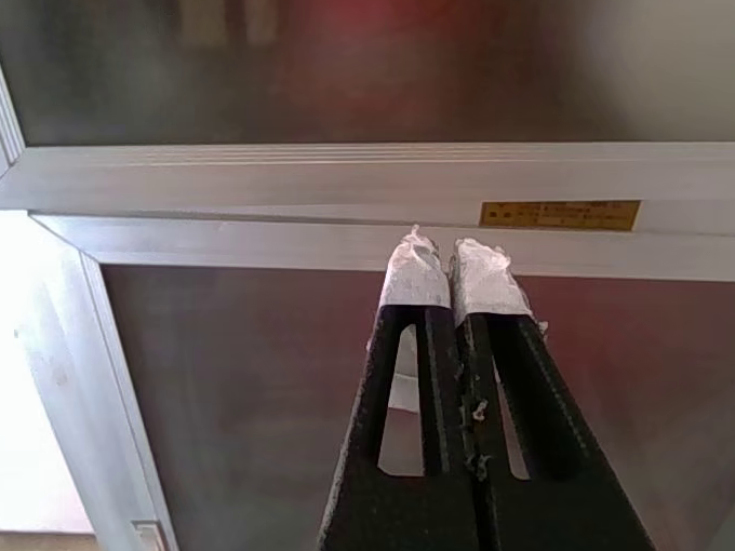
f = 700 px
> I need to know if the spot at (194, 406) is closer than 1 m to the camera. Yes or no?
yes
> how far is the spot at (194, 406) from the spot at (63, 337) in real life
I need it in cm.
9.9 cm
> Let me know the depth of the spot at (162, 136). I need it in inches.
14.6 in
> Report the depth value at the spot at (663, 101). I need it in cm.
35.4 cm
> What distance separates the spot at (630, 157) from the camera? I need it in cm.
35.9 cm
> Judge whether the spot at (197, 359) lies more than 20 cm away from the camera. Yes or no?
yes
